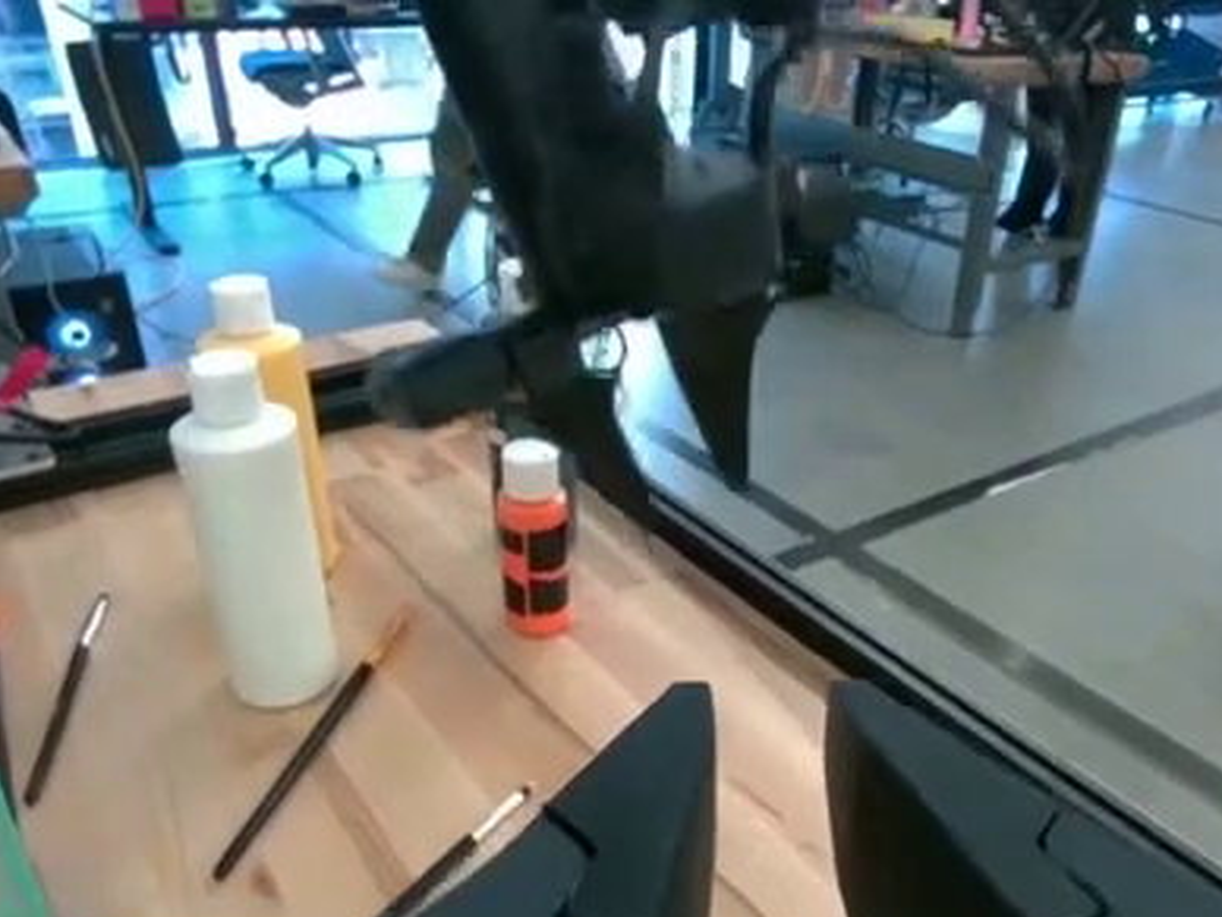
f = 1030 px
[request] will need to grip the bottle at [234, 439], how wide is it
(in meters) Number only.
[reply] 0.05
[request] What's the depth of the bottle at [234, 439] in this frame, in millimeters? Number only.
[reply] 409
